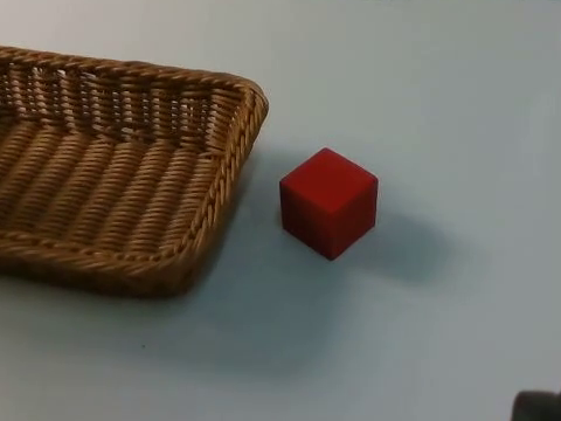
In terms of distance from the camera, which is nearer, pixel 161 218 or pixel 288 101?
pixel 161 218

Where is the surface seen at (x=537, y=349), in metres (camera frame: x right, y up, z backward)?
(0.162, -0.088, -0.447)

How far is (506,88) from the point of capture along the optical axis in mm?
644

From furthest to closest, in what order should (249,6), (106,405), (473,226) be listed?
1. (249,6)
2. (473,226)
3. (106,405)

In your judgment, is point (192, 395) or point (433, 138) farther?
point (433, 138)

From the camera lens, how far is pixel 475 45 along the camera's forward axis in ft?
2.278

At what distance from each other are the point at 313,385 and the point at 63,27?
488 millimetres

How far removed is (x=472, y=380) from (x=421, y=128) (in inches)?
9.75

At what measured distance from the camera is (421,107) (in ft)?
2.065

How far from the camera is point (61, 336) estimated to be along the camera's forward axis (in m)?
0.470

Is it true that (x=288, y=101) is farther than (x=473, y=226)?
Yes

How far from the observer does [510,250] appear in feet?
1.663

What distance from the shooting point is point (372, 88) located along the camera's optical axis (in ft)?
2.137

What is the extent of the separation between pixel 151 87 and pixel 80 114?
0.074m

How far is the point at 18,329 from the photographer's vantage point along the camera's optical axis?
475mm

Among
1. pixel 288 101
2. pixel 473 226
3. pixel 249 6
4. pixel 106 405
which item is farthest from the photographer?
pixel 249 6

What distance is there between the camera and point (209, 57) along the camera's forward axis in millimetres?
695

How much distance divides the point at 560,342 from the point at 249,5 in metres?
0.480

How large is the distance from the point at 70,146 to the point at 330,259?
0.241m

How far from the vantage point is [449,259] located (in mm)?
504

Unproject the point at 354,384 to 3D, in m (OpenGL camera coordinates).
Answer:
(0.046, -0.107, -0.434)

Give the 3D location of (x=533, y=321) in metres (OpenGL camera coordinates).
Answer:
(0.165, -0.072, -0.462)

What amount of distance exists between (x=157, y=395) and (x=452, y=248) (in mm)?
230
